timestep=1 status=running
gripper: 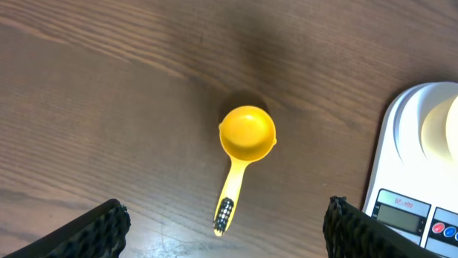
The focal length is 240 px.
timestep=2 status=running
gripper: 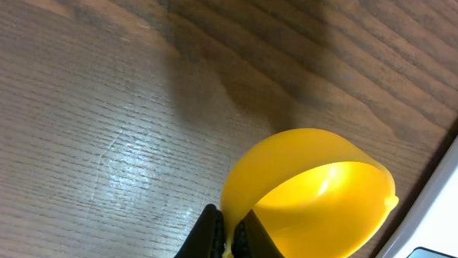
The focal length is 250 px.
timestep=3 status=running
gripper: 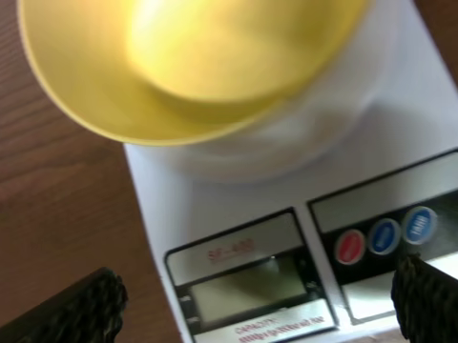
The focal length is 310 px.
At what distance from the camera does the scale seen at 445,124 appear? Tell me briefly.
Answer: Estimated at 11.7 cm.
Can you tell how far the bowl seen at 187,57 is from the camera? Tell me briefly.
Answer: 13.9 cm or so.
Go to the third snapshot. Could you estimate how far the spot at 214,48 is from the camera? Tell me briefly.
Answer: Somewhere near 13.6 cm.
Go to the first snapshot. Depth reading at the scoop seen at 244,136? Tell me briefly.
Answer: It's roughly 30.6 cm from the lens.
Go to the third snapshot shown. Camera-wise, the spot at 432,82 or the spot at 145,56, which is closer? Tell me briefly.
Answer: Closer: the spot at 432,82
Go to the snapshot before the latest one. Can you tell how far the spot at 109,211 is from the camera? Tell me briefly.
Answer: Around 16.5 cm.
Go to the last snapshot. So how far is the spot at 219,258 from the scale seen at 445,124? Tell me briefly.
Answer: It's about 11.2 cm.
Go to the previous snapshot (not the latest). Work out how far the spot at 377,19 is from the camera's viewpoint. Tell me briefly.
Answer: I'd say 15.7 cm.
